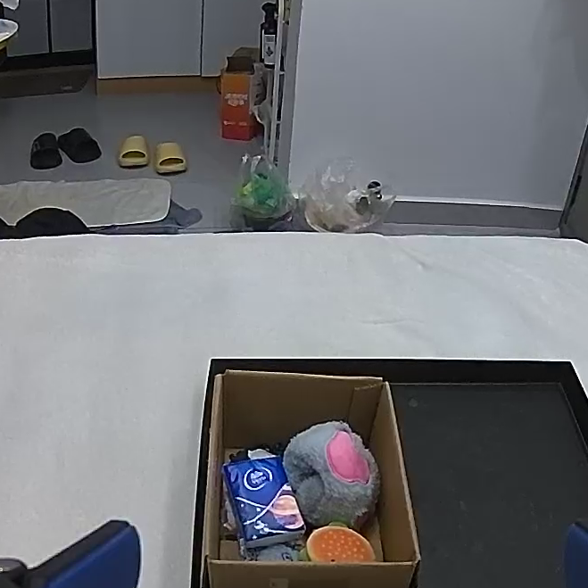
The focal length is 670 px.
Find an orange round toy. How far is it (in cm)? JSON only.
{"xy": [337, 543], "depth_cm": 47.1}
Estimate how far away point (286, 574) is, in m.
0.41
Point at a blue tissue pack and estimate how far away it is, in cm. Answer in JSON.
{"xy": [261, 499], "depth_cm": 48.2}
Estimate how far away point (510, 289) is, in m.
0.84
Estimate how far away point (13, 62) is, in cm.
266.2
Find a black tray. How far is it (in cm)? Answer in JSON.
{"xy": [496, 470], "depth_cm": 59.7}
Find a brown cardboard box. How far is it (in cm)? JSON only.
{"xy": [309, 586], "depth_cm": 42.2}
